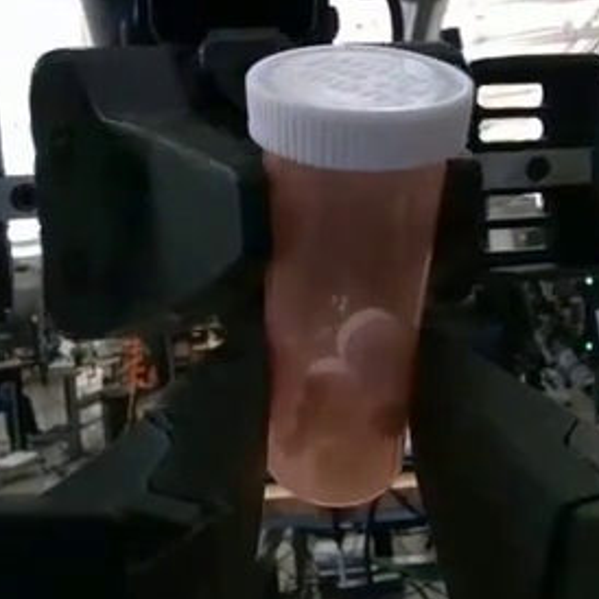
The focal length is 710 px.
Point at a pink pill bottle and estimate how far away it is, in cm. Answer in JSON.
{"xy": [333, 267], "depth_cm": 9.1}
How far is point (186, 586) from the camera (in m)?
0.044
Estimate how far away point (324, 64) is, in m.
0.093
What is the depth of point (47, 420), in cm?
551.1
